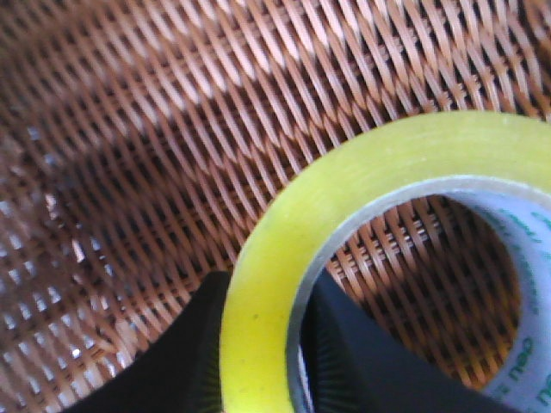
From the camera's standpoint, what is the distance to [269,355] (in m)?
0.090

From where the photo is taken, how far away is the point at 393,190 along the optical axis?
0.090 metres

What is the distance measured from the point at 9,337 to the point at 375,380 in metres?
0.150

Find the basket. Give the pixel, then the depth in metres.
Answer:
(130, 155), 0.157 metres

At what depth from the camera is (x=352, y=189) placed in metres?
0.090

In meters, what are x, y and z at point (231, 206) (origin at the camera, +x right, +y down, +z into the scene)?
(-0.017, 0.007, 0.158)

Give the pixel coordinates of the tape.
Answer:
[362,233]

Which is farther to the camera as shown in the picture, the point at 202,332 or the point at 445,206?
the point at 445,206

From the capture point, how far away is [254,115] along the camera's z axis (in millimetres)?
154

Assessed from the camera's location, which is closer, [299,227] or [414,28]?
[299,227]

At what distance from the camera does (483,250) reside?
0.156 metres

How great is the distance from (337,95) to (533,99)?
6.7 cm

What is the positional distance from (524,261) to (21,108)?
0.591 feet

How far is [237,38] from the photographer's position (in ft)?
0.494

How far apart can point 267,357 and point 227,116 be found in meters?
0.091

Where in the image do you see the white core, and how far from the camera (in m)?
(525, 275), 0.135 m

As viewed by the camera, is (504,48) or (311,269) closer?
(311,269)

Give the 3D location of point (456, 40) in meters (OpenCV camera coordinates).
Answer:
(0.063, -0.051, 0.148)

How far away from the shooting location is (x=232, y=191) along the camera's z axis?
0.516ft

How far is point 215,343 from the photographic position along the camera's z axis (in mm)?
84
